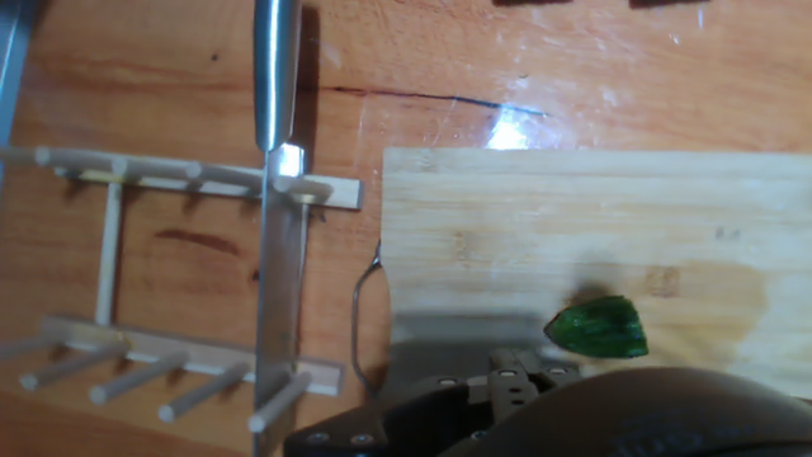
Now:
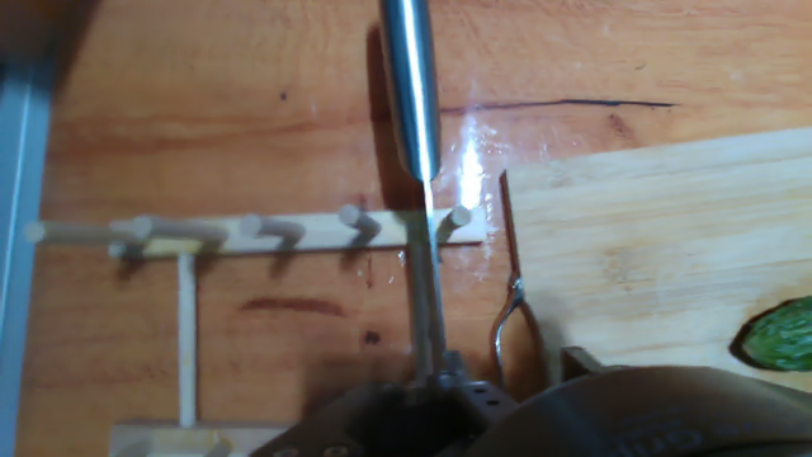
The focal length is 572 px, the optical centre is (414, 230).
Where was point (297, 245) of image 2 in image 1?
[202, 189]
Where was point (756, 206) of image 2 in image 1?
[592, 213]
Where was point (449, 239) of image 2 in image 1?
[326, 202]
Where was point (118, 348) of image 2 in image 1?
[58, 249]
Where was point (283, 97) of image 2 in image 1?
[214, 58]
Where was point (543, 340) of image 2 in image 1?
[391, 299]
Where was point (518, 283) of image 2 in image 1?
[379, 248]
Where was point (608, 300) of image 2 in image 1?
[449, 273]
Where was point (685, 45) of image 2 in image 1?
[567, 61]
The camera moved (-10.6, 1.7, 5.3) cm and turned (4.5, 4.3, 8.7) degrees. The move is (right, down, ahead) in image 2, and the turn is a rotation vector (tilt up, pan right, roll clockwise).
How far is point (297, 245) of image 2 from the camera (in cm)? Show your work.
Match in image 1: (202, 189)
Lens distortion: small
Without the rotation = (202, 189) rotated by (-4.5, -4.3, -8.7) degrees = (151, 270)
Disparity in x = 151 − 297 = -146 px
Pixels from centre = 151 − 414 = -263 px
Depth = (focal length × move right − pixels from centre × move ahead) ÷ disparity = (572 × (-10.6) − (-263) × 5.3) ÷ (-146) = (-6063.2 − (-1393.9)) ÷ (-146) = -4669.3 ÷ (-146) = 32.0 cm
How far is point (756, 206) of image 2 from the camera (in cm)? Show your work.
Match in image 1: (592, 213)
Lens distortion: small
Without the rotation = (592, 213) rotated by (-4.5, -4.3, -8.7) degrees = (545, 235)
Disparity in x = 545 − 756 = -211 px
Pixels from centre = 545 − 414 = 131 px
Depth = (focal length × move right − pixels from centre × move ahead) ÷ disparity = (572 × (-10.6) − 131 × 5.3) ÷ (-211) = (-6063.2 − 694.3) ÷ (-211) = -6757.5 ÷ (-211) = 32.0 cm
